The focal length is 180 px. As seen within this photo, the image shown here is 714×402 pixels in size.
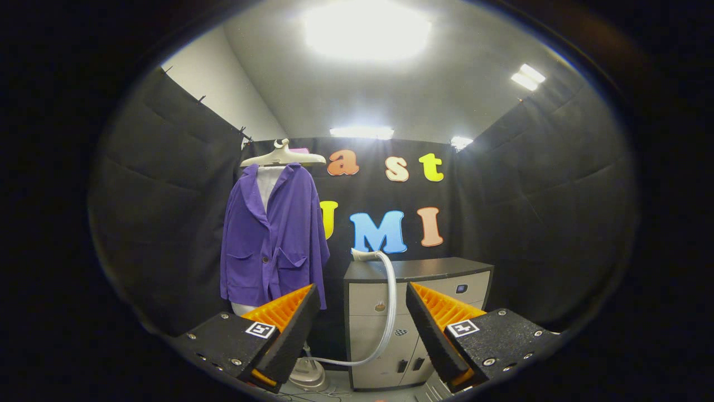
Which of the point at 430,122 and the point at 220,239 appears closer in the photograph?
the point at 220,239

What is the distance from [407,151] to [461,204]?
618 mm

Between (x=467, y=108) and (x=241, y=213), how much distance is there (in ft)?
10.488

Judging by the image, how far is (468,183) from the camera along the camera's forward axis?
1.109 metres

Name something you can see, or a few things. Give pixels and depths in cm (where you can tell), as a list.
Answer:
- pale hanger (283,156)
- grey cabinet (370,335): 47.2 cm
- purple jacket (273,234): 55.2 cm

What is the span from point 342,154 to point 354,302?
1161 millimetres

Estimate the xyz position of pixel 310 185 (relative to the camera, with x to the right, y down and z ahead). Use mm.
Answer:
(-190, -95, 646)

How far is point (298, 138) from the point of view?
4.394ft

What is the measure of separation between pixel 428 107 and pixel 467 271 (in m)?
2.804

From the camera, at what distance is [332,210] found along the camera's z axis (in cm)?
118.8

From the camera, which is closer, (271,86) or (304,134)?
(271,86)

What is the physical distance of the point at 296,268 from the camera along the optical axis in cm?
52.9

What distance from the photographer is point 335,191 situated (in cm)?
123.2

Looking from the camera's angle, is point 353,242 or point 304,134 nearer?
point 353,242

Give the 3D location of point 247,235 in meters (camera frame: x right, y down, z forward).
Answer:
(-0.408, 0.110, 0.552)

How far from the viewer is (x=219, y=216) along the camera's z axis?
965 mm

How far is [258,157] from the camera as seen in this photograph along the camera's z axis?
2.271 ft

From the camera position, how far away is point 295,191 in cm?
61.8
